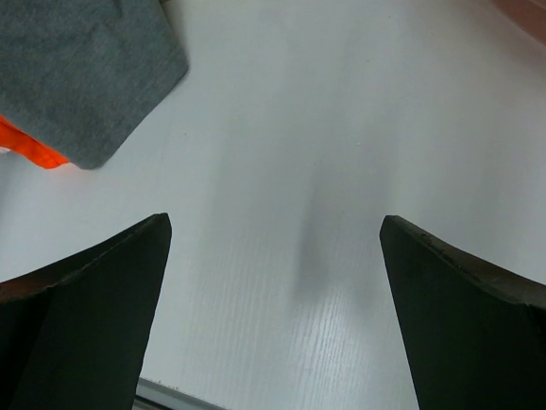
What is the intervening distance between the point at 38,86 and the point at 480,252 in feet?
1.26

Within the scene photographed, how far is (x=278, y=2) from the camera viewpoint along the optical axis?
36.4 centimetres

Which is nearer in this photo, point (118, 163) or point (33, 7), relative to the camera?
point (33, 7)

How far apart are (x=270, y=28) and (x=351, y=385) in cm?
33.1

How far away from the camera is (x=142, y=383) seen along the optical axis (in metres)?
0.33

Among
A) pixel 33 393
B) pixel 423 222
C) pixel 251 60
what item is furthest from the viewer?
pixel 251 60

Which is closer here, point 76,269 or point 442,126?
point 76,269

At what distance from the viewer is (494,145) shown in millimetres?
278

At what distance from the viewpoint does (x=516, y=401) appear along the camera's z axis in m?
0.07

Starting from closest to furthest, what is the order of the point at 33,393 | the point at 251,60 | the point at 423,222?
the point at 33,393 → the point at 423,222 → the point at 251,60

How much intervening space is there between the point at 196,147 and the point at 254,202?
8.4 centimetres

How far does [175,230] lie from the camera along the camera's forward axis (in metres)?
0.35

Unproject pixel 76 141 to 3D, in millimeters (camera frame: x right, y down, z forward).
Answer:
(-187, -61, 348)

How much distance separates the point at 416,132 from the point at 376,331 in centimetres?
16.3

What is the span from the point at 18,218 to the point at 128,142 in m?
0.17

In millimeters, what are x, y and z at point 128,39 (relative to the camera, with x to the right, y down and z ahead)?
(-136, -157, 348)

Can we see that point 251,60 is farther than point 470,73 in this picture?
Yes

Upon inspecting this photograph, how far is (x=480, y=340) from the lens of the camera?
0.08 meters

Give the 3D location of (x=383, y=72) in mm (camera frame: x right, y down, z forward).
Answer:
(97, -115, 317)

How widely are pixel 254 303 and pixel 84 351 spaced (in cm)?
23.0

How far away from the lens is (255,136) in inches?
13.41

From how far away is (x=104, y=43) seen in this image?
0.34 meters

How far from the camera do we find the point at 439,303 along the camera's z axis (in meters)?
0.10
